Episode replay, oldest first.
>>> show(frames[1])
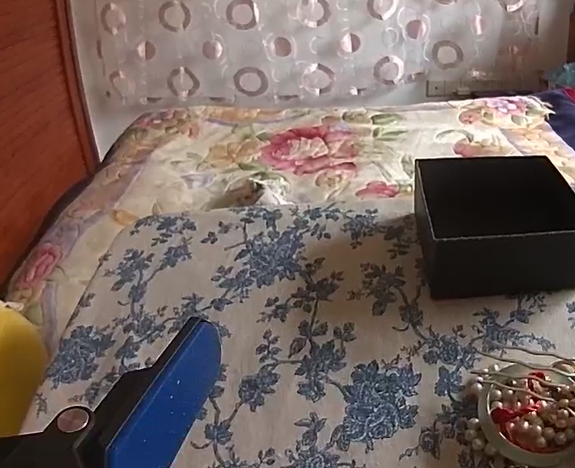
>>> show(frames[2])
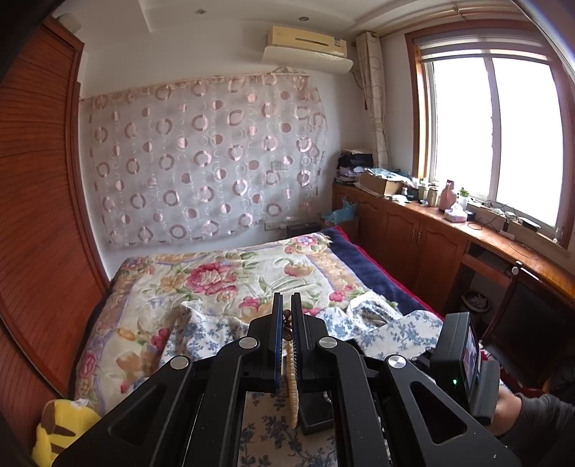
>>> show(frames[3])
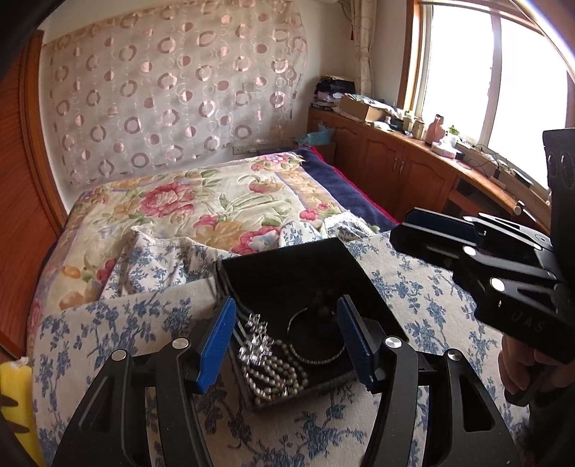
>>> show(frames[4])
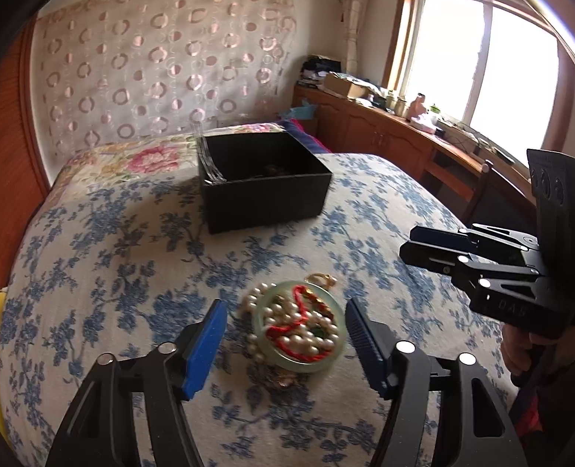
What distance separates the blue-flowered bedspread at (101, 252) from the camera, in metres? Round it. The depth is 0.18 metres.
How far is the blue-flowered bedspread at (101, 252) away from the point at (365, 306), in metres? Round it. 0.26 metres or so.
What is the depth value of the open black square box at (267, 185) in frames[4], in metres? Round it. It's roughly 0.20 metres from the lens.
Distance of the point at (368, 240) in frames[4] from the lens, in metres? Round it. Close to 0.24 metres.
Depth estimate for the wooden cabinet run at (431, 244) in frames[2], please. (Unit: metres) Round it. Depth: 1.26 metres.
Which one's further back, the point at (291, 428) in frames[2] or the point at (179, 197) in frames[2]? The point at (179, 197) in frames[2] is further.
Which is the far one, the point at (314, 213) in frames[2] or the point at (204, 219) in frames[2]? Looks like the point at (314, 213) in frames[2].
